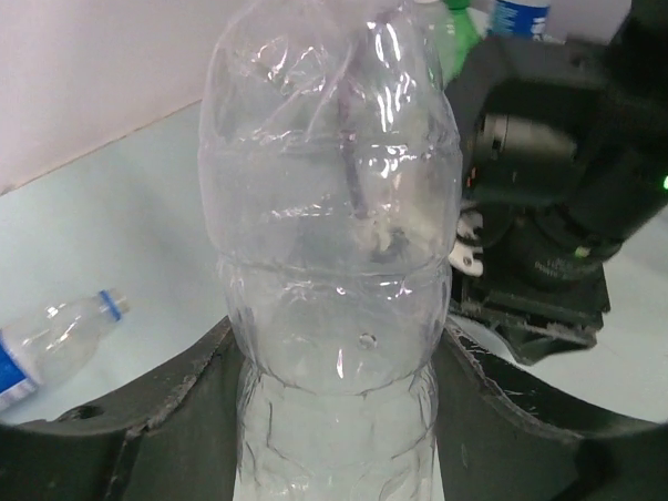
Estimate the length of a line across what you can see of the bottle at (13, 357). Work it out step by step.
Real size ≈ 5.7 cm
Endpoints: (1, 330), (31, 394)
Size in the image = √((31 - 1)² + (394 - 330)²) = 71 px
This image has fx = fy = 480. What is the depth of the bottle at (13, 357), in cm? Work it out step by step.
Distance from the camera = focal length · real size / size in the image = 480 · 5.7 / 71 = 38.5 cm
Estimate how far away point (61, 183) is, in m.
0.58
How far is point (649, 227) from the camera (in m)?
0.48
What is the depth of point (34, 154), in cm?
59.2
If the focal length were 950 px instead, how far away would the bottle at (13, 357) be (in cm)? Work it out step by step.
Distance from the camera = focal length · real size / size in the image = 950 · 5.7 / 71 = 76.3 cm
